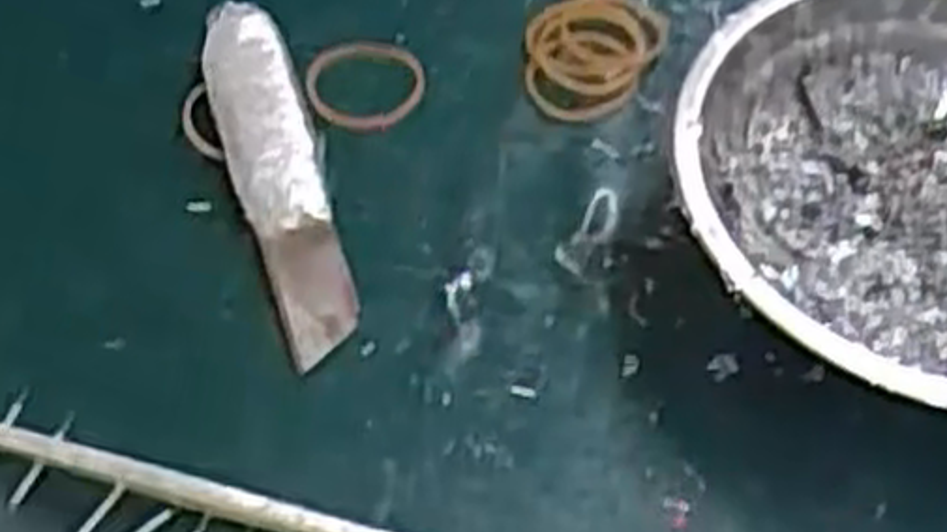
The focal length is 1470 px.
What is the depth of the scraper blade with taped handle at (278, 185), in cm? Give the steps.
Opposite edges: (227, 0), (330, 354)
Physical size ≈ 9.1 cm
Apparent size = √((330 − 227)² + (354 − 0)²) = 369 px
Depth = focal length × physical size ÷ apparent size = 1470 × 9.1 ÷ 369 = 36.3 cm
